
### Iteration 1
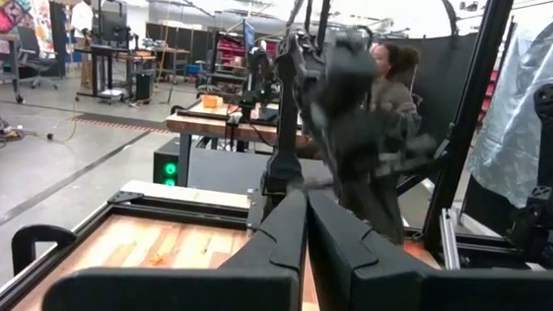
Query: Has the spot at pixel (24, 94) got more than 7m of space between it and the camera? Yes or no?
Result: no

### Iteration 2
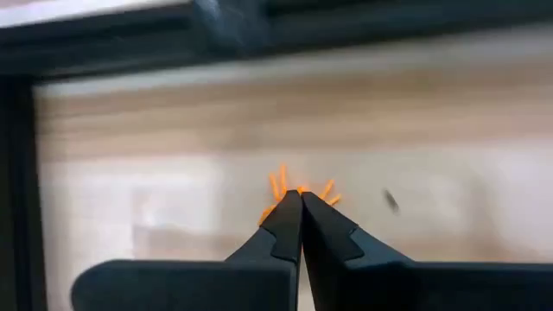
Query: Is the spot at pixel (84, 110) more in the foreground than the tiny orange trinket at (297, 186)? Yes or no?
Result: no
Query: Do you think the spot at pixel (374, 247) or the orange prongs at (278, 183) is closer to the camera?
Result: spot at pixel (374, 247)
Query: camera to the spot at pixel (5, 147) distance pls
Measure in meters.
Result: 0.13
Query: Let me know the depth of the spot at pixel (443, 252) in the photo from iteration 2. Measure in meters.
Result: 0.10

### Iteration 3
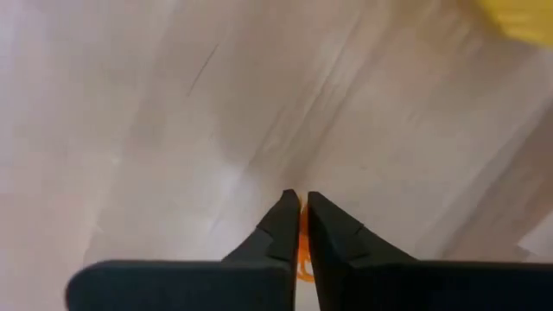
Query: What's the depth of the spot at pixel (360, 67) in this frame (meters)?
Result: 0.09

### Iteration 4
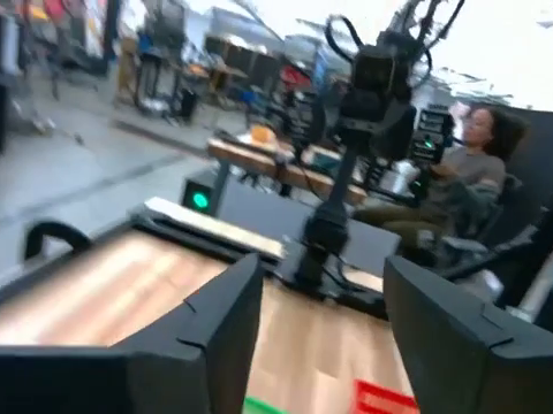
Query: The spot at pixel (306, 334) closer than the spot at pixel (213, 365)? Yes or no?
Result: no
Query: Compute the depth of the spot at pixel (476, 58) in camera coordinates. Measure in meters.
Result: 4.28
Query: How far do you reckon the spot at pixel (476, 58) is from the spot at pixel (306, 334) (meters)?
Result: 4.76
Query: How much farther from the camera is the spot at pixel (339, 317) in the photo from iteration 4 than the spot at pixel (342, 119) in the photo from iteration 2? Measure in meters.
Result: 0.57
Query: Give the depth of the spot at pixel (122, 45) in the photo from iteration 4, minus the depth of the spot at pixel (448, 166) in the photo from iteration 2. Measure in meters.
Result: 5.30
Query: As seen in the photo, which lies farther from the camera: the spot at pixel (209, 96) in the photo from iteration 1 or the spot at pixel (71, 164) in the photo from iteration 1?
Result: spot at pixel (71, 164) in the photo from iteration 1
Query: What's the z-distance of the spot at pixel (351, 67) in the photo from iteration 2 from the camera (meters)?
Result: 0.11
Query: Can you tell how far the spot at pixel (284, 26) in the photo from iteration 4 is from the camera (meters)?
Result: 4.89
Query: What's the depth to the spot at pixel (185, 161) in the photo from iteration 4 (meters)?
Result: 4.45
